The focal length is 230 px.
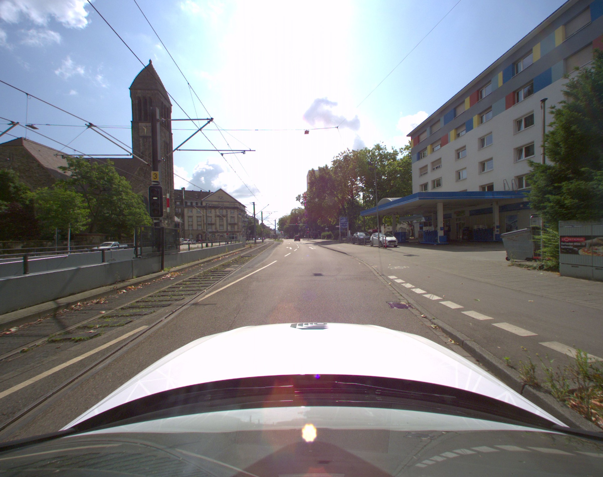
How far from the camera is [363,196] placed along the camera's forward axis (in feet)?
171

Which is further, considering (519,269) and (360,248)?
(360,248)

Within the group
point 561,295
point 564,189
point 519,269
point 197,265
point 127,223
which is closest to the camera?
point 561,295

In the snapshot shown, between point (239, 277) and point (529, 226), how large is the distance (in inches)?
451

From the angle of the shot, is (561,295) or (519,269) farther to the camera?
(519,269)

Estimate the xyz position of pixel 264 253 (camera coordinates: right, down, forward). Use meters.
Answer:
(-3.71, 1.41, 20.42)

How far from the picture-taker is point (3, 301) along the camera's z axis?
424 cm

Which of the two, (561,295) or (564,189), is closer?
(561,295)

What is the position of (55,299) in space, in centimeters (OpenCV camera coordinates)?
(-580, 142, 523)

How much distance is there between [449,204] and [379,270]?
70.4 ft

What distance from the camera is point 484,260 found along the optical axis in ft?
33.7

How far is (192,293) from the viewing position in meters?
6.18

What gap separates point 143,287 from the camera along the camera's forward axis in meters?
7.25

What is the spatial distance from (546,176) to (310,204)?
159 feet

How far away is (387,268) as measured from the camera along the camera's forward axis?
10239mm

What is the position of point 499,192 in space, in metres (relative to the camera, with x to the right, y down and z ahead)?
(18.06, -4.10, 21.01)

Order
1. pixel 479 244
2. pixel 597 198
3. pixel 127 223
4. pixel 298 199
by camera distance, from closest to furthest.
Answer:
pixel 597 198 → pixel 479 244 → pixel 127 223 → pixel 298 199

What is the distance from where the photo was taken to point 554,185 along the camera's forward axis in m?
6.34

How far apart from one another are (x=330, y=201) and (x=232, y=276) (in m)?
44.2

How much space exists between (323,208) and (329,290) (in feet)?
159

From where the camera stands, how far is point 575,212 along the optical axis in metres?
6.08

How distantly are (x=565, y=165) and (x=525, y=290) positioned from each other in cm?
448

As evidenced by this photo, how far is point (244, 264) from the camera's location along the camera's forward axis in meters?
12.5
